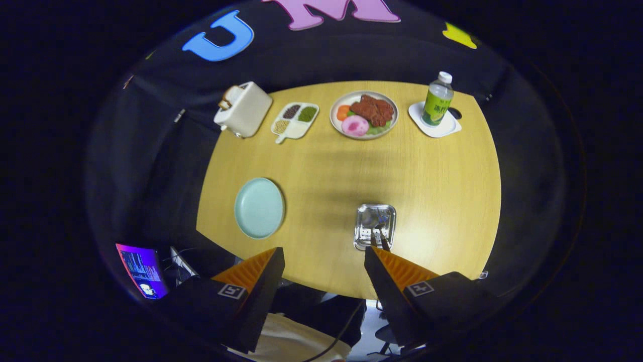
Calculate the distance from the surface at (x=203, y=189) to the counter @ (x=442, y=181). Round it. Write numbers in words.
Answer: ninety-five centimetres
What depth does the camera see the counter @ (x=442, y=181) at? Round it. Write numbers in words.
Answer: thirty-three centimetres
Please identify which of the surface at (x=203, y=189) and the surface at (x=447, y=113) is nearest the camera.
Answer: the surface at (x=447, y=113)
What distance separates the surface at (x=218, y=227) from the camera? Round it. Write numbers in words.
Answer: fifty-five centimetres
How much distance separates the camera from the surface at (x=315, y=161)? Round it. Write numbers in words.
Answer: forty-six centimetres
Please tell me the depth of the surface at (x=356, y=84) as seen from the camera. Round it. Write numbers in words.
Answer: forty-nine centimetres
